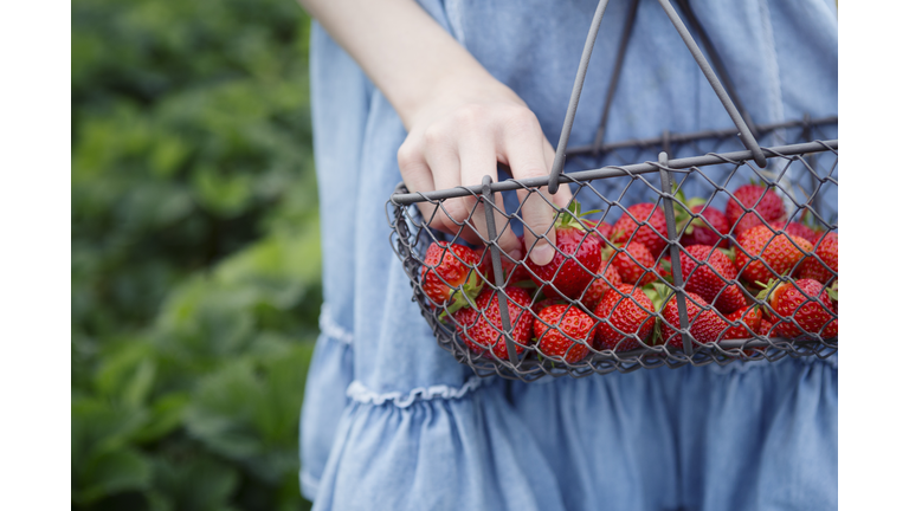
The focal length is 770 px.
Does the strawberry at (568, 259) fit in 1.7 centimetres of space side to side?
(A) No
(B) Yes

(A) No

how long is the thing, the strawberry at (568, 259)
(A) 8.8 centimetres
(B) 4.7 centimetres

(B) 4.7 centimetres

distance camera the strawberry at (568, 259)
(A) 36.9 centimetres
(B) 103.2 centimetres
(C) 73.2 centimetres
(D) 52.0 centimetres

(A) 36.9 centimetres

